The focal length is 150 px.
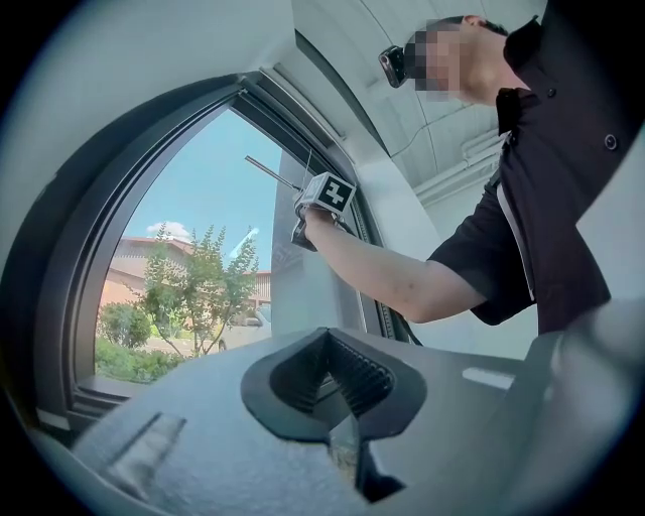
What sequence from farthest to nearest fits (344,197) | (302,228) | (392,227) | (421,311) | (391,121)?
(391,121), (392,227), (302,228), (344,197), (421,311)

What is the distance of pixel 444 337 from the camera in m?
0.396

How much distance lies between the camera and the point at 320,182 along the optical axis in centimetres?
25.9

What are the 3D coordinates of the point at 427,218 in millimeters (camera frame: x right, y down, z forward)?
(422, -151, 543)

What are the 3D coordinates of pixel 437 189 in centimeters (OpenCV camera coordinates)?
(148.7, -85.5, 163.4)

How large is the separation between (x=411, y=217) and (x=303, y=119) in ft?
3.376

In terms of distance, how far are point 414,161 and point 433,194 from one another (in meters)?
0.498

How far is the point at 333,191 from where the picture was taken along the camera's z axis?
264mm

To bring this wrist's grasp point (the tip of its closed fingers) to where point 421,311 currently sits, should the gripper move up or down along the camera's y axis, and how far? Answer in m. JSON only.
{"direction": "down", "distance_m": 0.032}

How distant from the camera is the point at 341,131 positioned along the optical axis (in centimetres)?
104.7

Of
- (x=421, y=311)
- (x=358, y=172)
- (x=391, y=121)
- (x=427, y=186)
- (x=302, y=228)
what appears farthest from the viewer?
(x=427, y=186)

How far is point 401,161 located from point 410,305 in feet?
6.333

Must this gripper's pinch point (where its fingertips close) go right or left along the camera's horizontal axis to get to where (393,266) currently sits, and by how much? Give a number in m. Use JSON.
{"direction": "right", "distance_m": 0.097}

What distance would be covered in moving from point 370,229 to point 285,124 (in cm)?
55.2

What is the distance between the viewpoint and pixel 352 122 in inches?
39.99

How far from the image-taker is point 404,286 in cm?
20.6

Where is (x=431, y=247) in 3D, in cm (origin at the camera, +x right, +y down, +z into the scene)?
(40.8, -2.8, 50.7)

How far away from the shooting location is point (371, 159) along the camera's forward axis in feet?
2.725

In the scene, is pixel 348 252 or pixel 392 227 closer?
pixel 348 252

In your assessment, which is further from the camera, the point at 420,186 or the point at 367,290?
the point at 420,186

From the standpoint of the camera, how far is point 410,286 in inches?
7.98

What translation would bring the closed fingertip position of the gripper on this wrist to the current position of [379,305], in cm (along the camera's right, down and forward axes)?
(18.8, 12.9, 40.0)

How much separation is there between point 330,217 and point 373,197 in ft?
1.809

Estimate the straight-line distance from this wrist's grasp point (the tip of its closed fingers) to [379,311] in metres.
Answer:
0.465

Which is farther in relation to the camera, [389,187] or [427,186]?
[427,186]

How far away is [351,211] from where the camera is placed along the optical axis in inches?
28.21

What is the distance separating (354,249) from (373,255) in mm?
34
